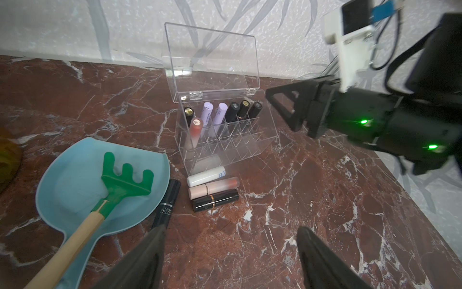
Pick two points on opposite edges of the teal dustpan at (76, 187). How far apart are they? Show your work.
Real span ≈ 12.9 cm
Edge pixels: (52, 163), (120, 231)
Apparent span = √((120 - 52)² + (231 - 163)²) = 96 px
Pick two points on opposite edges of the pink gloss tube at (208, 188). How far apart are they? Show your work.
Real span ≈ 9.4 cm
Edge pixels: (188, 194), (239, 181)
Apparent span = √((239 - 188)² + (194 - 181)²) = 53 px
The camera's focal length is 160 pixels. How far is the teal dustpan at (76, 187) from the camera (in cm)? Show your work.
Distance from the camera = focal length · real span / apparent span = 160 · 12.9 / 96 = 21.5 cm
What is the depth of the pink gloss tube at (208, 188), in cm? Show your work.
Distance from the camera = focal length · real span / apparent span = 160 · 9.4 / 53 = 28.4 cm
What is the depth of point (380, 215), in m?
0.42
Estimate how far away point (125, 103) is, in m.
0.32
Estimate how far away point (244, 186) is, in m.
0.32
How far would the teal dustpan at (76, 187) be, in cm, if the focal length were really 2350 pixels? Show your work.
Distance from the camera = focal length · real span / apparent span = 2350 · 12.9 / 96 = 315.8 cm
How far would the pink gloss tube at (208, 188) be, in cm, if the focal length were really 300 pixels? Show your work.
Distance from the camera = focal length · real span / apparent span = 300 · 9.4 / 53 = 53.2 cm
